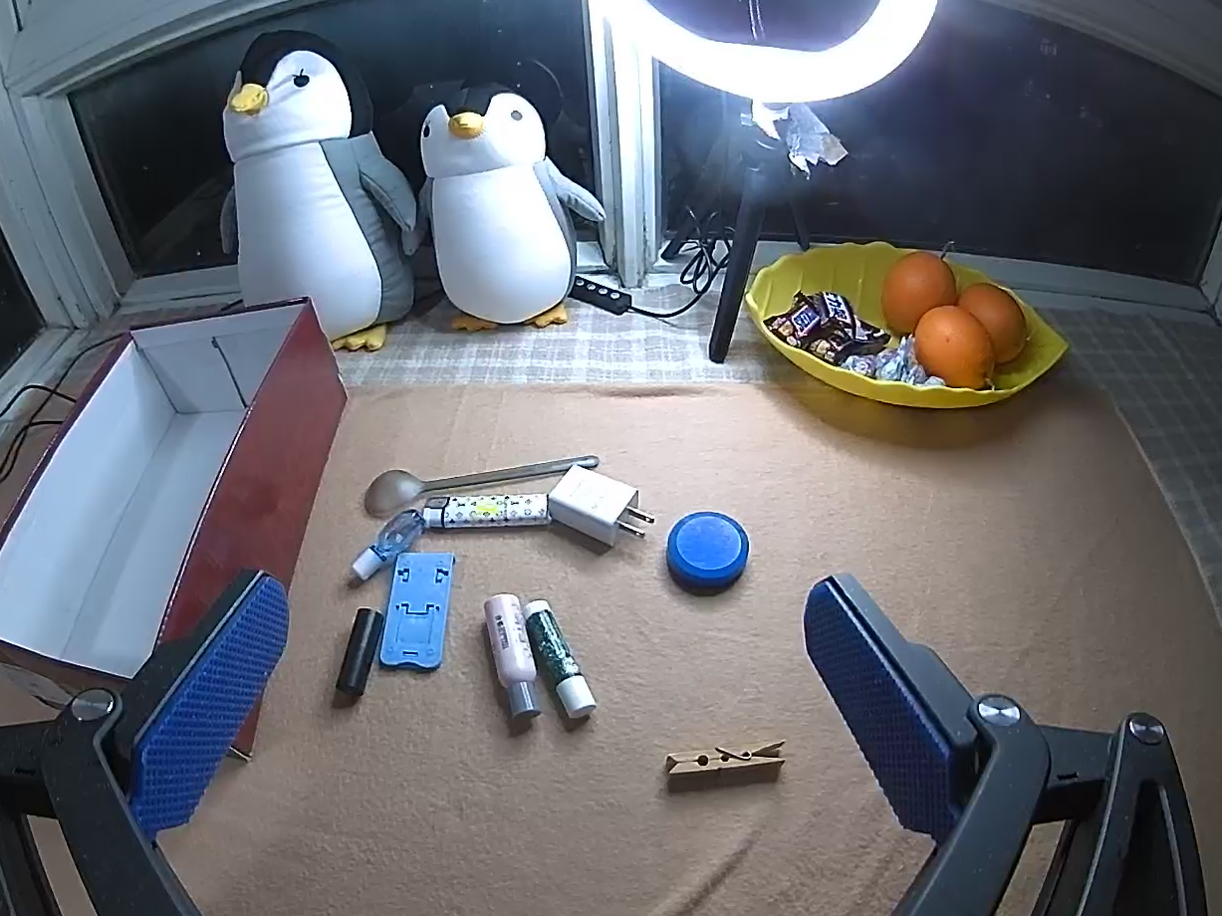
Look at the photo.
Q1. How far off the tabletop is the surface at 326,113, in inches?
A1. 8.5 inches.

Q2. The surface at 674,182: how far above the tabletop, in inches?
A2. 3.8 inches.

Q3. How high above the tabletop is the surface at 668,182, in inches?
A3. 3.8 inches.

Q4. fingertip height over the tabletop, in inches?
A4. 8.3 inches.

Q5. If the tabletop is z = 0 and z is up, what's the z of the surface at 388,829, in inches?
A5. 0.0 inches.

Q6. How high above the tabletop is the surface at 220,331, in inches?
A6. 3.4 inches.

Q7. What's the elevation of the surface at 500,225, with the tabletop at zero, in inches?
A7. 4.1 inches.

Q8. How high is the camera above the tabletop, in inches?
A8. 12.7 inches.

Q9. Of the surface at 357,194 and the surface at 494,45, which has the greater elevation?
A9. The surface at 494,45.

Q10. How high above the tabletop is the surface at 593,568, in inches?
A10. 0.0 inches.

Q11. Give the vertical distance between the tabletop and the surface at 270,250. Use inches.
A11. 4.3 inches.

